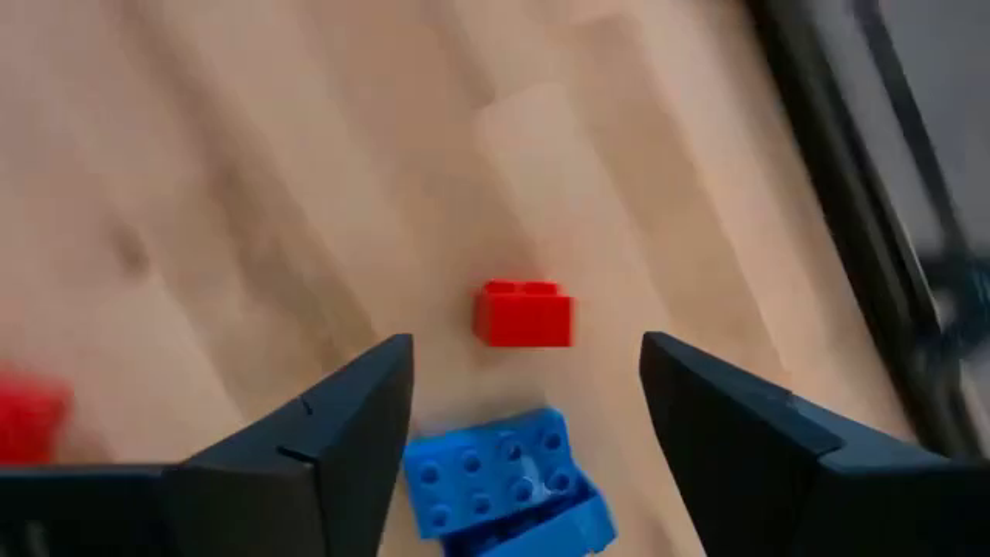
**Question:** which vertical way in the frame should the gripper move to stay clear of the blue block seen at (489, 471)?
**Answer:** Up.

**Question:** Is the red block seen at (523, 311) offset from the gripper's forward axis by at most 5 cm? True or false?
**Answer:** True.

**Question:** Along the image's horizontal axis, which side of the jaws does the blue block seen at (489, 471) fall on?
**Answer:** Left.

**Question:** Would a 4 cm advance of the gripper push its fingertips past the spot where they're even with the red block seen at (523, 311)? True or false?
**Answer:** False.

